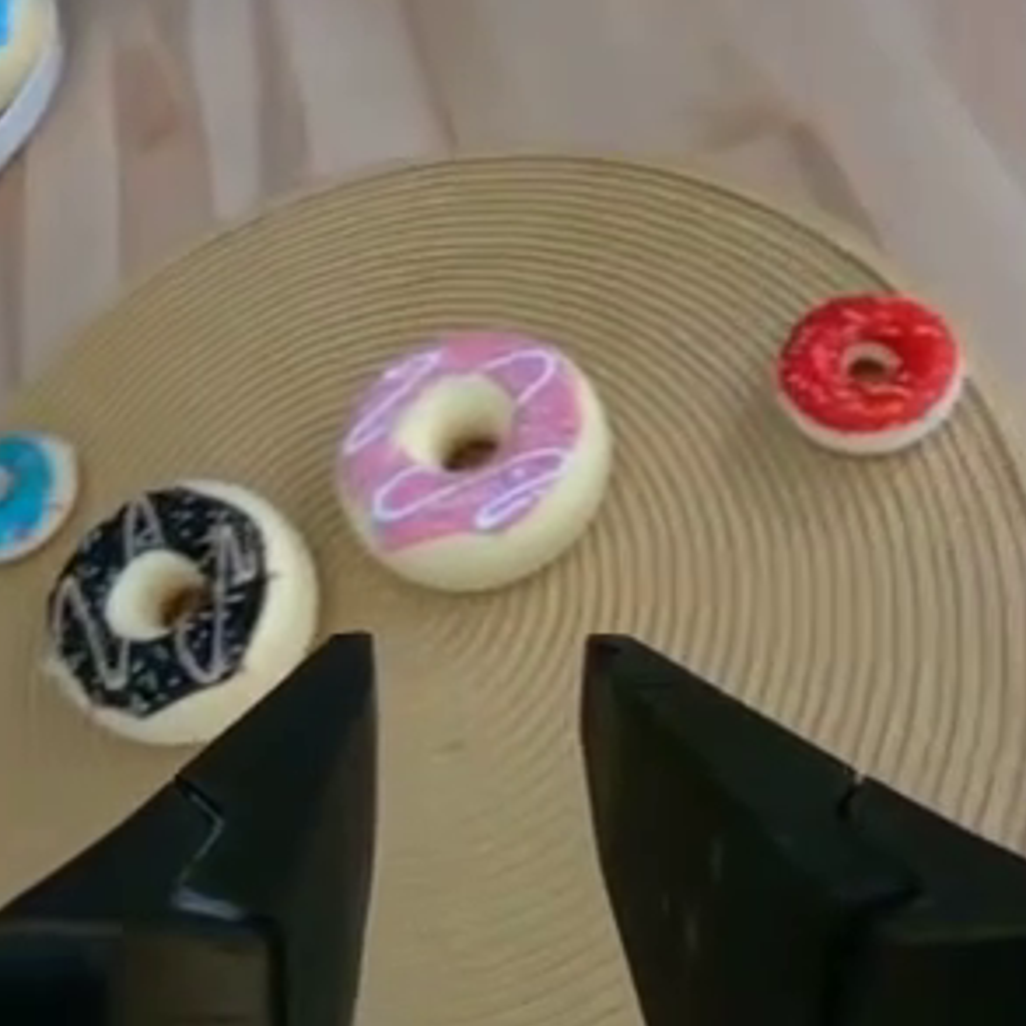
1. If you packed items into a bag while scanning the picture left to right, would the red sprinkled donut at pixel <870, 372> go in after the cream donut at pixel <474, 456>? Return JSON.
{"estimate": "yes"}
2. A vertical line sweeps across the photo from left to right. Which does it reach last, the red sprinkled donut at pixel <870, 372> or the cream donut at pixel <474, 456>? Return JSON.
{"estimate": "the red sprinkled donut"}
